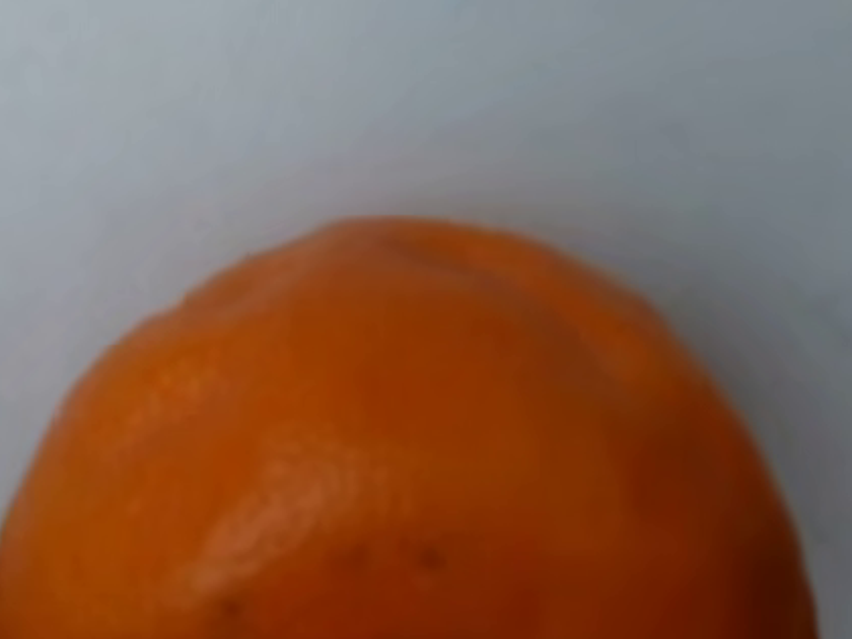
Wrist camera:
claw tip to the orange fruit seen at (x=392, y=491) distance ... 4.0 centimeters
